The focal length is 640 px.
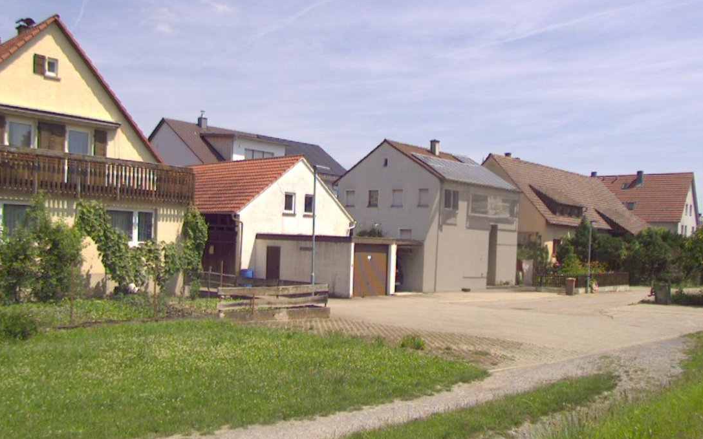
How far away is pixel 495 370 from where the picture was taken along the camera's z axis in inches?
423

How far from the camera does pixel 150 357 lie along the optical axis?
919 centimetres

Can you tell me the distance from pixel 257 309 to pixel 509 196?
36838mm

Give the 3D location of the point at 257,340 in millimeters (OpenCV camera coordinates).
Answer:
(-1769, 2177, 11825)

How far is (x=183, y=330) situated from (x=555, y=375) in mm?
6882

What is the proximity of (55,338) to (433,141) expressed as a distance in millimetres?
40160

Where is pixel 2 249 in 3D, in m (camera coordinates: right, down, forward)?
(-9.39, 0.77, 16.30)

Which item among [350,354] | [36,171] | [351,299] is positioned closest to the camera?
[350,354]

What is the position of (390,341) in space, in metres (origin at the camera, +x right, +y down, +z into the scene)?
(0.80, 2.49, 13.77)

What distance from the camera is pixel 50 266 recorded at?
1777 cm

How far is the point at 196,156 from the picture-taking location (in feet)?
144

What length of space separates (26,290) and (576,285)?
29.4 metres

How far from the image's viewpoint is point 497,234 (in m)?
49.2

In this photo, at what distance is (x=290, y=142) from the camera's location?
48506 millimetres

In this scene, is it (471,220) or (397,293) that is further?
(471,220)

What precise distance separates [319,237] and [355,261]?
6.57 feet

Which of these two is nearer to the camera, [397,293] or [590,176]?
[397,293]

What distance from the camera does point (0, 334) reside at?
35.1 ft

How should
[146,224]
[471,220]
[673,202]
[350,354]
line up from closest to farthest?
[350,354], [146,224], [471,220], [673,202]

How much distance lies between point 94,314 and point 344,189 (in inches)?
1322

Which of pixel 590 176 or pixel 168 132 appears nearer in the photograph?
pixel 168 132

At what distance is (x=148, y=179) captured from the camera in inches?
849

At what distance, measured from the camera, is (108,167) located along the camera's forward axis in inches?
805
